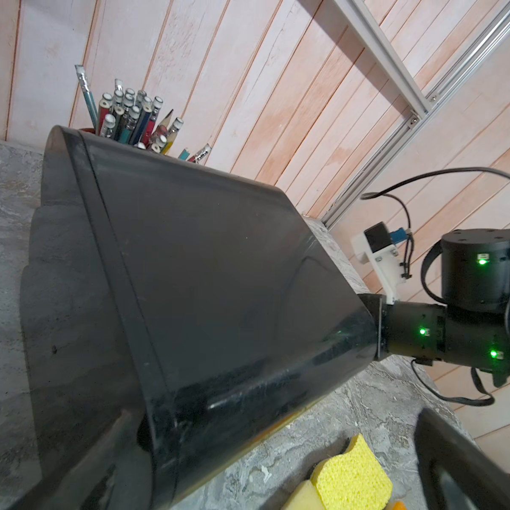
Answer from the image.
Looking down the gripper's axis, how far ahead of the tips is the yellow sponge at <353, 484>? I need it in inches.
Approximately 4.6 in
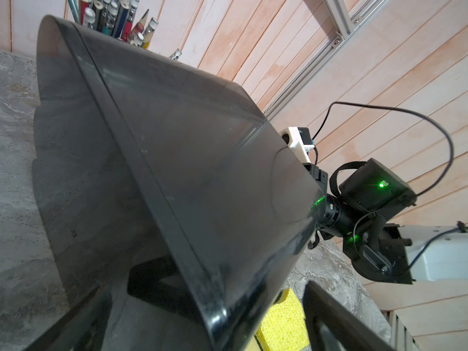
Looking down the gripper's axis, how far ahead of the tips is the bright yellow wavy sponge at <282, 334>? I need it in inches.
Approximately 3.6 in
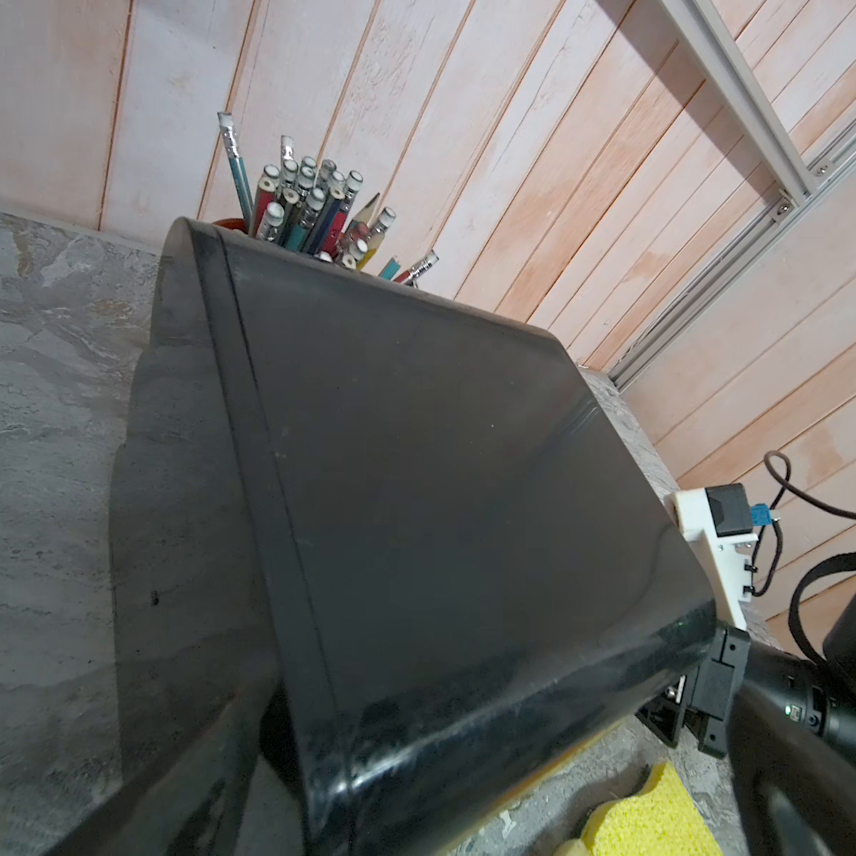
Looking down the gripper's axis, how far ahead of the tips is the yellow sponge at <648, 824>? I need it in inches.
Approximately 4.4 in
